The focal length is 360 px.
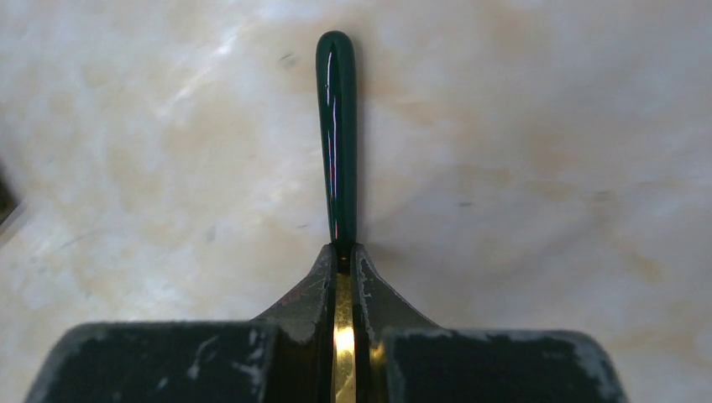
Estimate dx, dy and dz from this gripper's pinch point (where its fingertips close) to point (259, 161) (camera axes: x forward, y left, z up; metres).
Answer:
(0.002, 0.036, 0.038)

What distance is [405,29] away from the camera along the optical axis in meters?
0.128

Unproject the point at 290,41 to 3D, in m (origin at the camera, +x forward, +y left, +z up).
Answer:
(0.137, 0.025, 0.062)

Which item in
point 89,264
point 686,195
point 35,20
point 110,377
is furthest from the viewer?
point 89,264

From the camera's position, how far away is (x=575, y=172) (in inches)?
5.04

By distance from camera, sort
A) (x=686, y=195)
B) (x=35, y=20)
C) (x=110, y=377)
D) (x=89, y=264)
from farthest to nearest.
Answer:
(x=89, y=264), (x=35, y=20), (x=686, y=195), (x=110, y=377)

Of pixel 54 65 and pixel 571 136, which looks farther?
pixel 54 65

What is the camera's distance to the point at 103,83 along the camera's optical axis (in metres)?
0.157

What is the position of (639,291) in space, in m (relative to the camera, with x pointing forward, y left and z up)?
(0.133, -0.105, -0.032)

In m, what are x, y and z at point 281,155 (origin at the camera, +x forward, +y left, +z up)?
(0.148, 0.030, 0.020)

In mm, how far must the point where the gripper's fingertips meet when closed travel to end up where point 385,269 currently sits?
18

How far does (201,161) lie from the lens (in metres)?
0.156

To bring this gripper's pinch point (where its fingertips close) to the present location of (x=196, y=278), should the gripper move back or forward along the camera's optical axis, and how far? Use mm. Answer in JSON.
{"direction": "forward", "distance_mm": 22}

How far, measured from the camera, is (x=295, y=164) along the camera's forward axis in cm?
14.8

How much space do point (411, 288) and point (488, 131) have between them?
2.71 inches

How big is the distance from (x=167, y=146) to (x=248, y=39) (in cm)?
5.9

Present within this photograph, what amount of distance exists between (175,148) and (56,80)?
6.5 centimetres

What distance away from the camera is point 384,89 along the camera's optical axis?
13.4 cm

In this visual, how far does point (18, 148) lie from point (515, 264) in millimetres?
234

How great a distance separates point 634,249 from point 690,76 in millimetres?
59

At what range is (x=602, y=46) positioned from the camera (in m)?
0.118

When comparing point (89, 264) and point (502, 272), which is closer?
point (502, 272)

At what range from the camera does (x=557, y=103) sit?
124mm

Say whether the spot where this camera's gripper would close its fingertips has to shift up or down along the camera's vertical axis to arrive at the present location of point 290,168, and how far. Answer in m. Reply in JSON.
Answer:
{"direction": "up", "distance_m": 0.035}

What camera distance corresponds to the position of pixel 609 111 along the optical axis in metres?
0.121

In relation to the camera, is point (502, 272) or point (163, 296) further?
point (163, 296)

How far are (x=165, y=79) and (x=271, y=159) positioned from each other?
0.185ft
